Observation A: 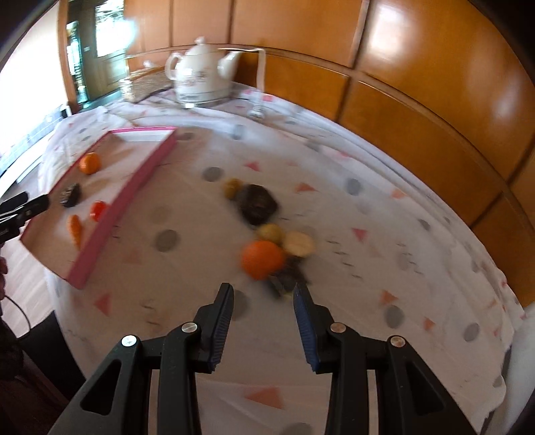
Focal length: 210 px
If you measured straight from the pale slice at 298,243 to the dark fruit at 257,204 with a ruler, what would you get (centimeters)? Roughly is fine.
7 centimeters.

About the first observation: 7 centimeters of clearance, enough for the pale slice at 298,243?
Yes.

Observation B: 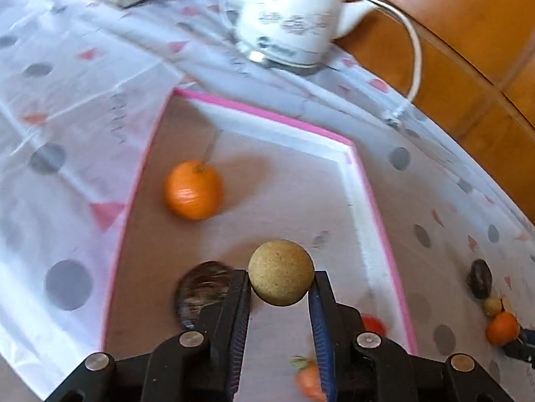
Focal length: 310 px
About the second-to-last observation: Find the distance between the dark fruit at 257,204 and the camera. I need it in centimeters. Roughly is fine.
24 centimeters.

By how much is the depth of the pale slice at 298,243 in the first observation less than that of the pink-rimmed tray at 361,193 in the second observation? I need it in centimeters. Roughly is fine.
7 centimeters.

